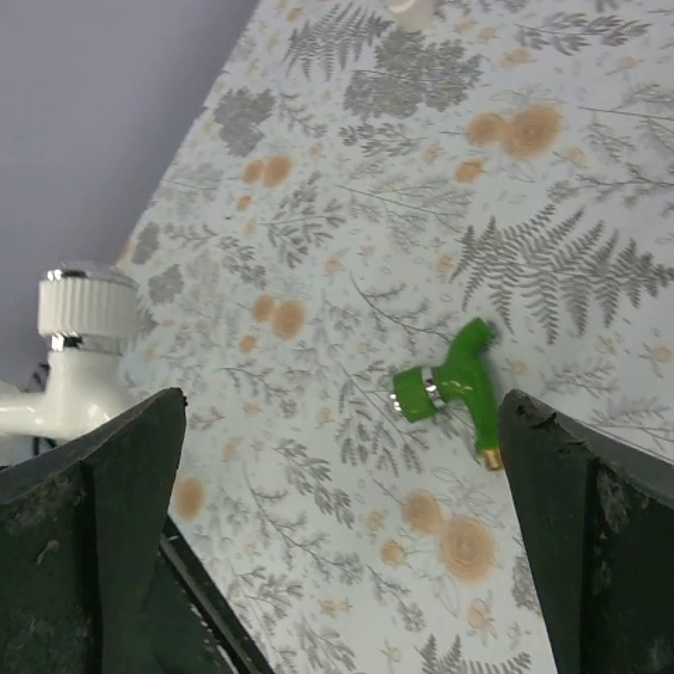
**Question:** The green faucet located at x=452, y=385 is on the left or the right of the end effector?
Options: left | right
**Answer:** right

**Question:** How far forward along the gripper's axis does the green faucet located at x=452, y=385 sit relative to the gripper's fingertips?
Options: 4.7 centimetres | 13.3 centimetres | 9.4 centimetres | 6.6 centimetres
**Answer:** 13.3 centimetres

